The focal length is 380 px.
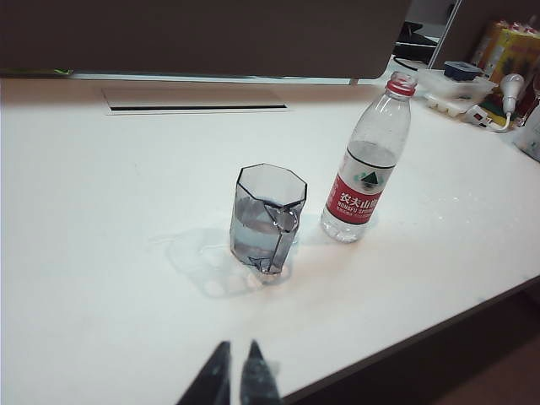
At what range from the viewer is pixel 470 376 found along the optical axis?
3.702 ft

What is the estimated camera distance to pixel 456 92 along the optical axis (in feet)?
3.536

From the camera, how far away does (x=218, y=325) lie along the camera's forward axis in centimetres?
38.6

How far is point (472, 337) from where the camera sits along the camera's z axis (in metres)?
1.253

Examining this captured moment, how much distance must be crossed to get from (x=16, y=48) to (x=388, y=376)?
1146mm

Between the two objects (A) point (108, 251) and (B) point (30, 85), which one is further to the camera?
(B) point (30, 85)

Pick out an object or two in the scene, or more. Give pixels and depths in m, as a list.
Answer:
- mug (265, 218): 0.403 m

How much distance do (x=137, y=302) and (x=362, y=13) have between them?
0.897m

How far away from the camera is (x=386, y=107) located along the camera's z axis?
17.14 inches

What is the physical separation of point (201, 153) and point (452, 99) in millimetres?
795

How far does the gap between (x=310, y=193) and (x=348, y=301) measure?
0.710ft

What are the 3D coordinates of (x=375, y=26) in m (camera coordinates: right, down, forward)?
(0.262, -0.470, 1.022)

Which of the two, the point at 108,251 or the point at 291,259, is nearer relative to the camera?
the point at 108,251

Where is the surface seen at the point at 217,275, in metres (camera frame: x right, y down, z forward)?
(-0.068, 0.082, 0.437)

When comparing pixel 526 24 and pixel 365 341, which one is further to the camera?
pixel 526 24

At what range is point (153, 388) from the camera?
32.4 cm

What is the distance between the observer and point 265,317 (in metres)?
0.406

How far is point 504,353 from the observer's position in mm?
1230
